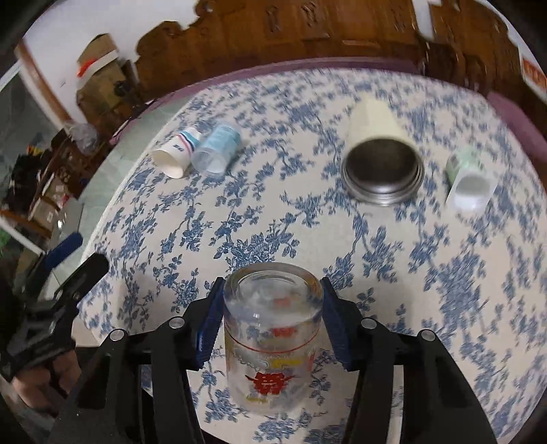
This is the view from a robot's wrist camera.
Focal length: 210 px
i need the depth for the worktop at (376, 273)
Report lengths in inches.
7.3
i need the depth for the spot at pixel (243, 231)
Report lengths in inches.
9.9
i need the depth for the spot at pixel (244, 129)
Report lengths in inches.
14.7
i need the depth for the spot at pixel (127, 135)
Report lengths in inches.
27.1
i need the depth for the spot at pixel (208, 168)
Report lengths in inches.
12.5
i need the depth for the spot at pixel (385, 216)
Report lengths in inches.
8.4
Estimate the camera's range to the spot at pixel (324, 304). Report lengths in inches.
3.9
